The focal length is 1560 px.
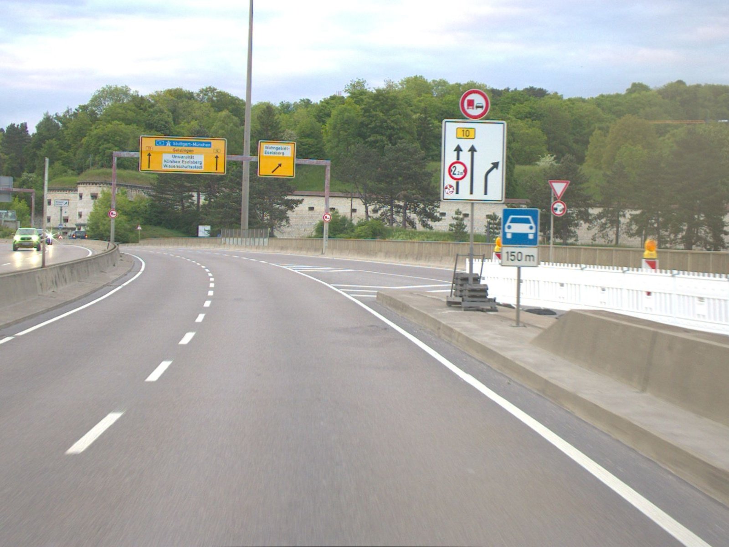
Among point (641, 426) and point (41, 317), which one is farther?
point (41, 317)

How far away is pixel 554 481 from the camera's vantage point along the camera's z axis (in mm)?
10279

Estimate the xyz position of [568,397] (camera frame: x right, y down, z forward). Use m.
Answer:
(1.99, 1.20, 15.26)

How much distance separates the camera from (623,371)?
622 inches

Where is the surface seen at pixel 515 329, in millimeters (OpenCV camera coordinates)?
(2324, 860, 24054)

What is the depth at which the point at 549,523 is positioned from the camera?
343 inches

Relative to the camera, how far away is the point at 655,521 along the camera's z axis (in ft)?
28.7

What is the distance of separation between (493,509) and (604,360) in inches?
304

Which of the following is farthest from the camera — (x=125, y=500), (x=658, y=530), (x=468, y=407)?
(x=468, y=407)

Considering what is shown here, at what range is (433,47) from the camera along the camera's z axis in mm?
24750

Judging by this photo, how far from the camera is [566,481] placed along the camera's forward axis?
10.3 m

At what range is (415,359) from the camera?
20.9m

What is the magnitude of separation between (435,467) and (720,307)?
1596 cm

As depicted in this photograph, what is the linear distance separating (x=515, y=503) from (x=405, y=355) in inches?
492

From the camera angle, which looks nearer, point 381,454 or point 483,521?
point 483,521

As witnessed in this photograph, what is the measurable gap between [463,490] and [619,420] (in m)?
3.20

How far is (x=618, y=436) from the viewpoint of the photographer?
12.6 meters

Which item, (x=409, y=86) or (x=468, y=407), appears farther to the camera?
(x=409, y=86)

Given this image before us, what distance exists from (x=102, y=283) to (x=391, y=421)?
106 feet

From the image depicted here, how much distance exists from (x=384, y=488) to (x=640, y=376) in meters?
5.73

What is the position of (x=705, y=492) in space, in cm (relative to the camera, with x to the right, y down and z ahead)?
(214, 137, 986)

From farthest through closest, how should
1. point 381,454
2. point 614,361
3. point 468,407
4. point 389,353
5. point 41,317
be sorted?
point 41,317, point 389,353, point 614,361, point 468,407, point 381,454

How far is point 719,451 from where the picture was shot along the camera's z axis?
10.3 meters
